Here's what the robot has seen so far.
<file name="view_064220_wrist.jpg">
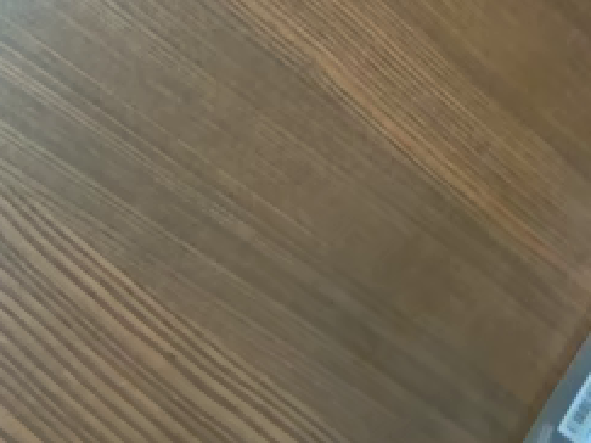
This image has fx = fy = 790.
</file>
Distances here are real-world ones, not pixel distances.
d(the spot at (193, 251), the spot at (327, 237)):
61mm
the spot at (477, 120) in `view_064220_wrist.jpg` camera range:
371mm
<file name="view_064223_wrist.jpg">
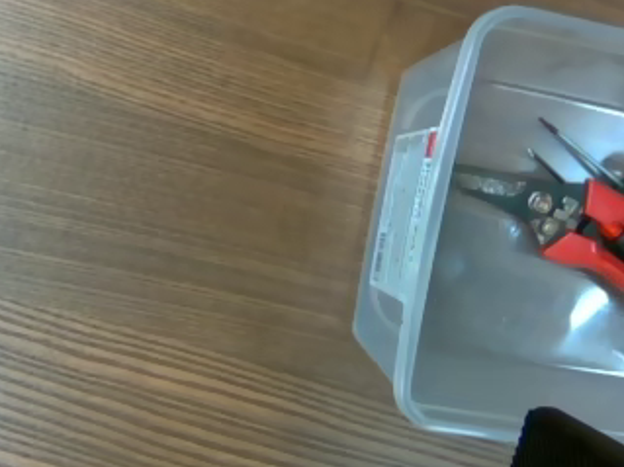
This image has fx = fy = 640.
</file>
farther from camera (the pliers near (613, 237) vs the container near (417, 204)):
the pliers
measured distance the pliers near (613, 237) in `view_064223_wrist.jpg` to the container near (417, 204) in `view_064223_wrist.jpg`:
156mm
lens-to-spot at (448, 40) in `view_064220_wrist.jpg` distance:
363mm
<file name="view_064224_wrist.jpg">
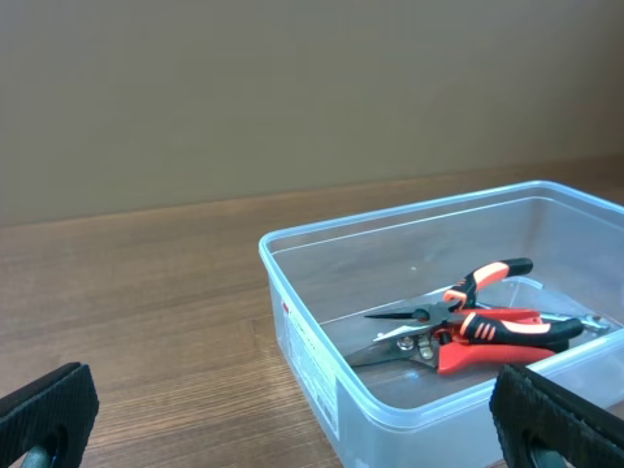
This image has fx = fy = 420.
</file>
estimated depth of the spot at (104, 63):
497mm
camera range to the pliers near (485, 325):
336mm
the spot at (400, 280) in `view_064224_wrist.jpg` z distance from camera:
403mm
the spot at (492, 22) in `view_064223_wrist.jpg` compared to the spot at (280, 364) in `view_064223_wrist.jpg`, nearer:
the spot at (492, 22) in `view_064223_wrist.jpg`
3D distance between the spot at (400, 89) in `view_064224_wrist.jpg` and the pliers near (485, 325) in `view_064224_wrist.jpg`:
417mm
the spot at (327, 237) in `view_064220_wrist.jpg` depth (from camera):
366mm
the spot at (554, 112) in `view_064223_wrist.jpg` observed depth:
392mm
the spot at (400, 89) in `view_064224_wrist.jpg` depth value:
638mm
